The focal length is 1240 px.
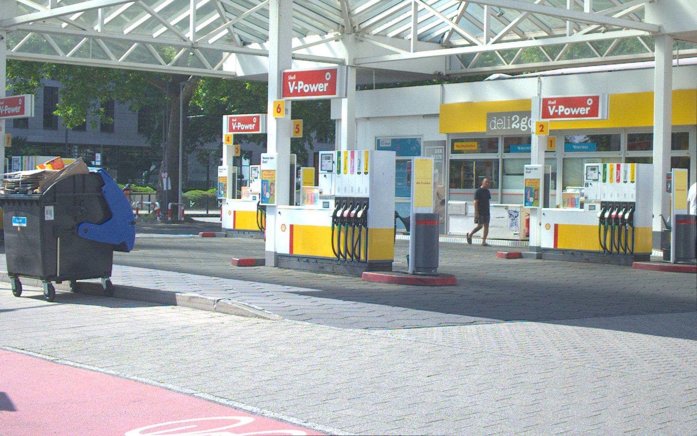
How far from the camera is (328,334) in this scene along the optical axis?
37.3 feet

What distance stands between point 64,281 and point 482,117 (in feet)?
68.6

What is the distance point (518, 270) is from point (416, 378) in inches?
514

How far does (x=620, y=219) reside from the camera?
23.8 metres

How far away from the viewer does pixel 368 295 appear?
52.9 feet

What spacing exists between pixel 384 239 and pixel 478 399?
10.9 metres

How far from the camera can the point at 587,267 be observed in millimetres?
22869

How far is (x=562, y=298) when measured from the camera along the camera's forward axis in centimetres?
1666

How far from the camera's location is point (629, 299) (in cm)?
1684

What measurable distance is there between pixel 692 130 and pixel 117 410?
23.1 m

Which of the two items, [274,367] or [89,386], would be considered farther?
[274,367]

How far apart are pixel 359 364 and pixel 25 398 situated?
8.38 ft

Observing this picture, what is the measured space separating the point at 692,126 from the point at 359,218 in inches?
498

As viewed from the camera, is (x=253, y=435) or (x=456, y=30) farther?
(x=456, y=30)

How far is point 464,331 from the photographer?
1164 centimetres

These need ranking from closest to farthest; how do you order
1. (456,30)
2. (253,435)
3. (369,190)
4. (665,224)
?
1. (253,435)
2. (369,190)
3. (665,224)
4. (456,30)

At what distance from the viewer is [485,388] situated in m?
8.52

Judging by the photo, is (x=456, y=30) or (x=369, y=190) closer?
(x=369, y=190)

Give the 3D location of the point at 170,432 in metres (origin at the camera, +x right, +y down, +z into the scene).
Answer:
(-1.03, 1.27, 7.27)

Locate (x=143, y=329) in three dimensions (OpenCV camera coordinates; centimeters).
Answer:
(-191, 108, 1173)

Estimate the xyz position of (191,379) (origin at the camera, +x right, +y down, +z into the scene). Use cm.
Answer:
(-113, 120, 907)

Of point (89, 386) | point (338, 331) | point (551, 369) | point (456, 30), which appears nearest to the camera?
point (89, 386)

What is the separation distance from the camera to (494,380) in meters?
8.82
